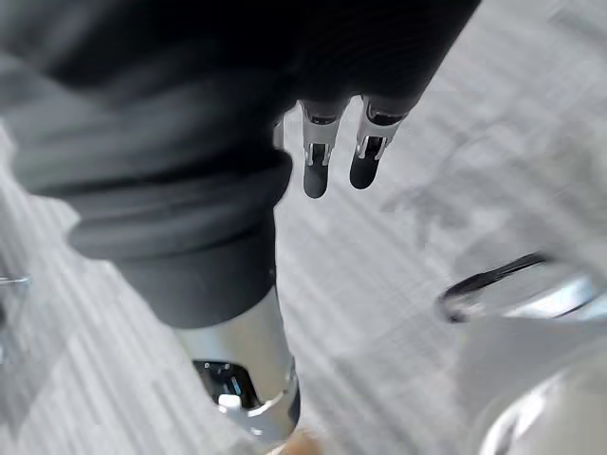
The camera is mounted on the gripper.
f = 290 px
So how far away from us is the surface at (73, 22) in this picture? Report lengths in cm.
3.7
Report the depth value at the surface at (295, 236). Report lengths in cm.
63.1
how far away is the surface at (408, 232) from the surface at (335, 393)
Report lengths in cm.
35.8
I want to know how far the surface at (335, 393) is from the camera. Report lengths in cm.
58.8
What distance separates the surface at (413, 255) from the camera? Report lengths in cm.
52.2
